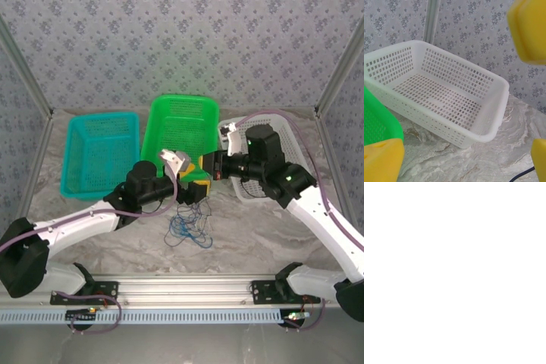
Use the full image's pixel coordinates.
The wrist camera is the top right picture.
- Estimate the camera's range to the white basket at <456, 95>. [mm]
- Approximately 493 millimeters.
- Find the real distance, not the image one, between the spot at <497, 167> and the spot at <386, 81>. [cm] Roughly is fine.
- Approximately 37 centimeters.
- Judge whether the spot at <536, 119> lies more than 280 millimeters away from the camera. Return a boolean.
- True
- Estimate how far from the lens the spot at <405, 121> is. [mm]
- The camera is 378 millimeters from the spot at <405, 121>.
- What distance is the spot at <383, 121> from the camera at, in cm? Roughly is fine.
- Somewhere near 26 centimeters.
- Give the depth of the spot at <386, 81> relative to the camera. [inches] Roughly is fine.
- Somewhere near 17 inches.
